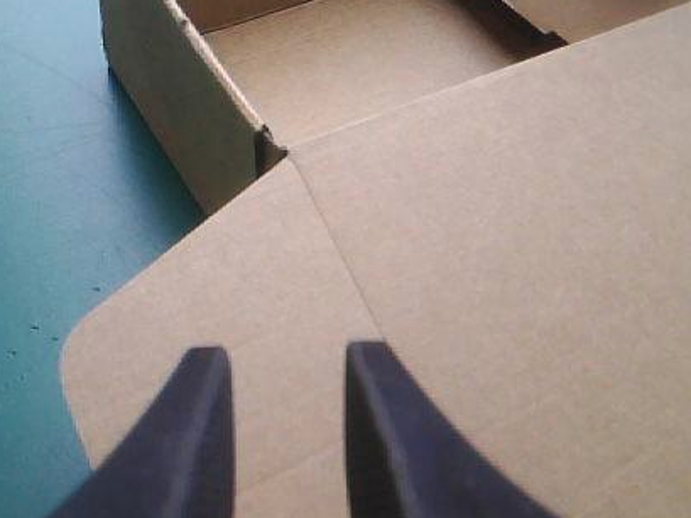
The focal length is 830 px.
range to the point at <658, 7> (centimetres)	42
real distance the point at <36, 12> to the point at <39, 456> (centimetres)	28
the point at <499, 228> depth (centimetres)	27
depth reading for the point at <39, 456> (centimetres)	32
camera depth of the point at <36, 12> (centimetres)	48
lens-to-point at <396, 235> distance (centimetres)	26
the point at <669, 22> depth (centimetres)	34
the point at <88, 248> z-depth (centimetres)	38
